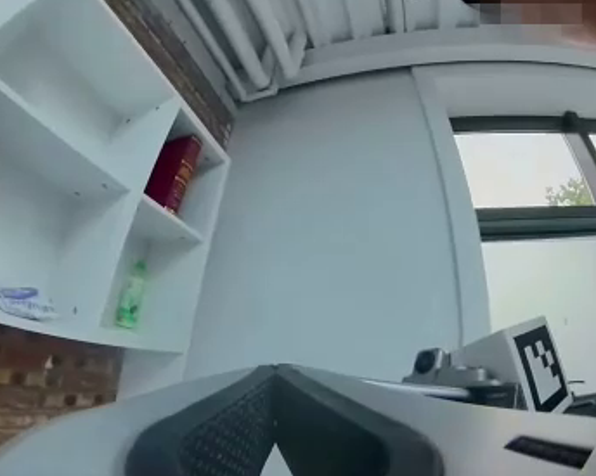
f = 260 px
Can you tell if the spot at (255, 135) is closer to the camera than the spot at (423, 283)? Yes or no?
No
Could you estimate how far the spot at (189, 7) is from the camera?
~0.859 meters
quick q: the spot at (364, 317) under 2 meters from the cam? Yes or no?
Yes
